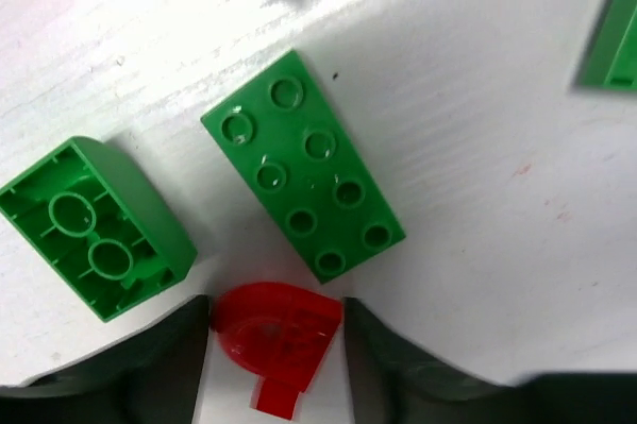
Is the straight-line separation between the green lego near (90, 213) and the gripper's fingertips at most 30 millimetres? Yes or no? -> No
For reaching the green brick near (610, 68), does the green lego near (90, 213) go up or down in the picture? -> Up
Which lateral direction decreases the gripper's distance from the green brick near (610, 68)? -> Right
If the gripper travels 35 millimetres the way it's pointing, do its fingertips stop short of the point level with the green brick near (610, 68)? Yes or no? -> No
